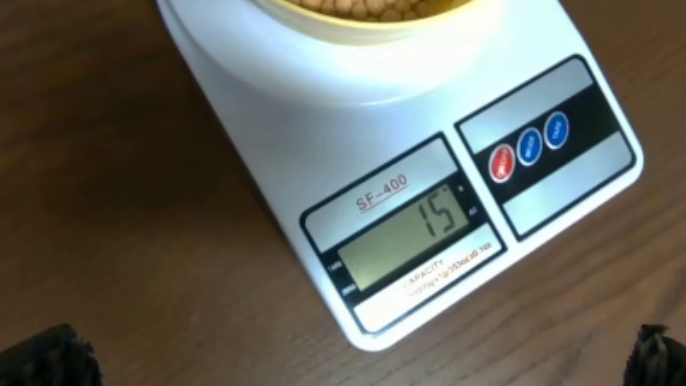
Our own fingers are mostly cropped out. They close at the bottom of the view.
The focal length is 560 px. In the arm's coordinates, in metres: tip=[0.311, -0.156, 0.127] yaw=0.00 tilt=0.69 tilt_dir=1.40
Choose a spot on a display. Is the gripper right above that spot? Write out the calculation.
Display: pixel (415, 229)
Going straight down, the gripper lands at: (316, 325)
Error right in the image: about 0.037 m
Error up in the image: about 0.037 m
Image right, in the arm's axes = (cos(yaw), sin(yaw)) = (cos(0.00), sin(0.00)) = (1.000, 0.000)
Image up, in the arm's axes = (-sin(yaw), cos(yaw)) = (0.000, 1.000)
Move = error right * image right + error up * image up = 0.037 * (1.000, 0.000) + 0.037 * (0.000, 1.000) = (0.037, 0.037) m
Target = tip + move = (0.311, -0.156) + (0.037, 0.037) = (0.348, -0.119) m
Length of the move = sqrt(0.037^2 + 0.037^2) = 0.052 m
Lined up (within 0.02 m)? 0.052 >= 0.02, so no
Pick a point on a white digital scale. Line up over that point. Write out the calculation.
White digital scale: pixel (425, 171)
Going straight down, the gripper lands at: (316, 325)
Error right in the image: about 0.041 m
Error up in the image: about 0.060 m
Image right, in the arm's axes = (cos(yaw), sin(yaw)) = (cos(0.00), sin(0.00)) = (1.000, 0.000)
Image up, in the arm's axes = (-sin(yaw), cos(yaw)) = (0.000, 1.000)
Move = error right * image right + error up * image up = 0.041 * (1.000, 0.000) + 0.060 * (0.000, 1.000) = (0.041, 0.060) m
Target = tip + move = (0.311, -0.156) + (0.041, 0.060) = (0.352, -0.096) m
Length of the move = sqrt(0.041^2 + 0.060^2) = 0.073 m
Lined up before the move (within 0.02 m)? 0.073 >= 0.02, so no
